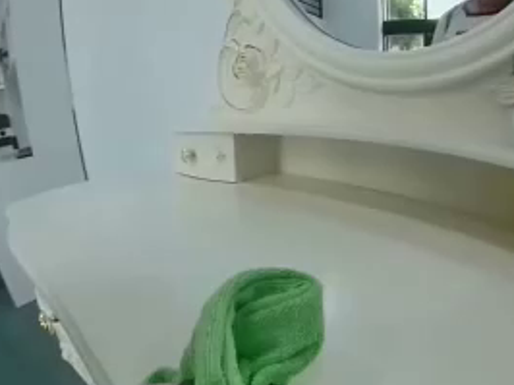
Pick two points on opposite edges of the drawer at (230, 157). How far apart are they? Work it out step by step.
Physical size ≈ 17.5 cm
Edges: (174, 155), (276, 160)
Size in pixels = √((276 − 174)² + (160 − 155)²) = 102 px
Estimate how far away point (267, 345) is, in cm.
11.5
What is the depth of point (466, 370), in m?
0.124
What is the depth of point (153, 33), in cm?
64.6
